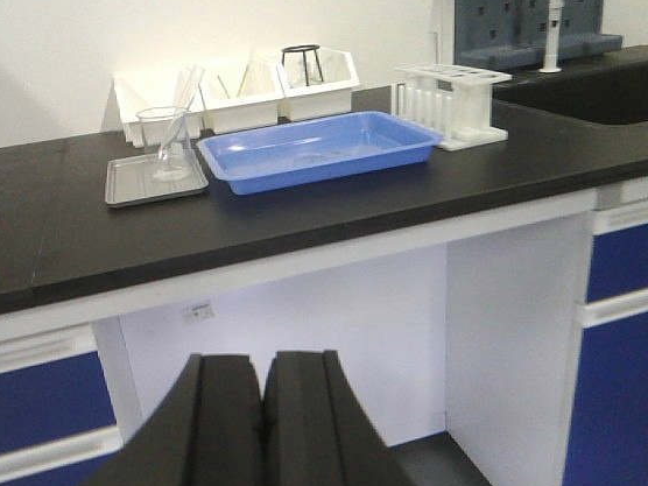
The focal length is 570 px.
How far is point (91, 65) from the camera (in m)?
1.210
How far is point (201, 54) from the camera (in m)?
1.256
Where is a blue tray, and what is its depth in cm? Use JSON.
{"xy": [258, 160], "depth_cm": 92.6}
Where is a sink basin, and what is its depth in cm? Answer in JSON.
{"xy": [605, 96], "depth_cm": 129.4}
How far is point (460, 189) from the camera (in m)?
0.705
